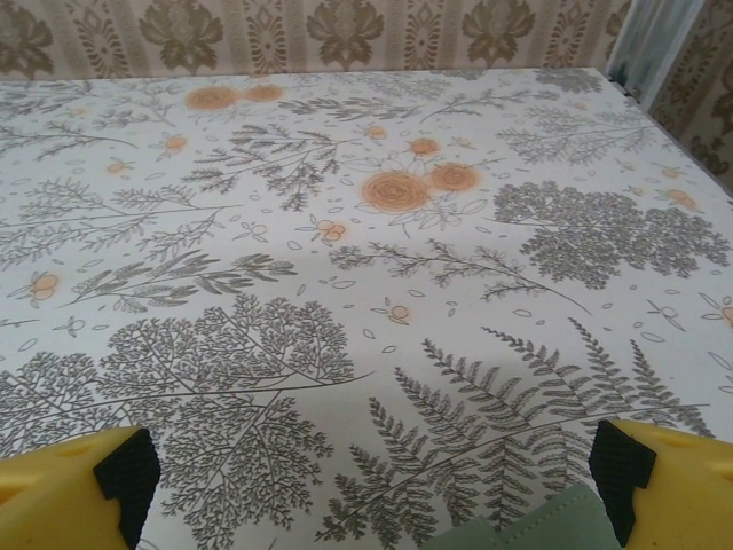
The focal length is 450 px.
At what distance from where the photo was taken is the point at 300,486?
0.16 meters

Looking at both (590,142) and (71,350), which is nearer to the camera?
(71,350)

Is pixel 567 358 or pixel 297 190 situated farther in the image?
pixel 297 190

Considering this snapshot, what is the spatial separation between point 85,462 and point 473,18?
1.435 feet

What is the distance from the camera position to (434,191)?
277 mm

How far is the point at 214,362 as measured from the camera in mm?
192

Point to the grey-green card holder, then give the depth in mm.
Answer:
(527, 529), 151 mm

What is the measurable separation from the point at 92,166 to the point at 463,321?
25.2 centimetres

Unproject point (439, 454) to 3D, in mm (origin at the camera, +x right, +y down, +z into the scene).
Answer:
(26, 68, 169)

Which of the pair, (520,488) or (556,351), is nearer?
(520,488)

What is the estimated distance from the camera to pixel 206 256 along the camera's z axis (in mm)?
234

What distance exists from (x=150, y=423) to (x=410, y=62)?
37.4 centimetres

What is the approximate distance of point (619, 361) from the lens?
198 mm

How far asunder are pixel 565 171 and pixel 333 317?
19.3cm

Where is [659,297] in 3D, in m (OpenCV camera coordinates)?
(0.147, 0.011, 0.225)

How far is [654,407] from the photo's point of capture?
184mm

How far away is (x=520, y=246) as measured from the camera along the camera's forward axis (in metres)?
0.25

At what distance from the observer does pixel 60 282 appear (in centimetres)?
22.0
